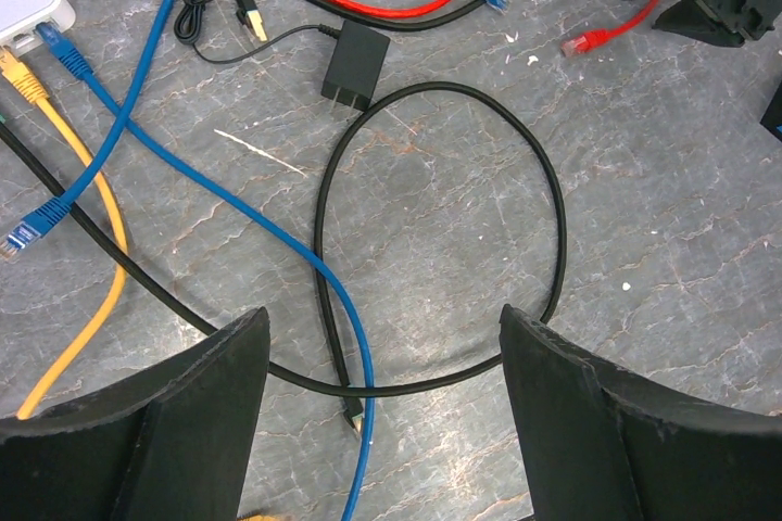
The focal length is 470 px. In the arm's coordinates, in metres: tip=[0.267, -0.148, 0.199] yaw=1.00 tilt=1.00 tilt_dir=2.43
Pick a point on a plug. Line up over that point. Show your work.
Plug: pixel (354, 70)
Where the gripper would land: (331, 314)
Offset right in the image ≈ 0.013 m
Offset up in the image ≈ 0.167 m
Image right, in the arm's axes = (cos(yaw), sin(yaw)) = (cos(1.00), sin(1.00)) = (0.540, 0.841)
Image up, in the arm's axes = (-sin(yaw), cos(yaw)) = (-0.841, 0.540)
Move = offset right × image right + offset up × image up = 0.013 × (0.540, 0.841) + 0.167 × (-0.841, 0.540) = (-0.133, 0.101) m
Target = tip + move = (0.267, -0.148) + (-0.133, 0.101) = (0.134, -0.047) m
Distance to move = √((-0.133)² + 0.101²) = 0.167 m
Lined up already (within 0.02 m)? 0.167 ≥ 0.02, so no
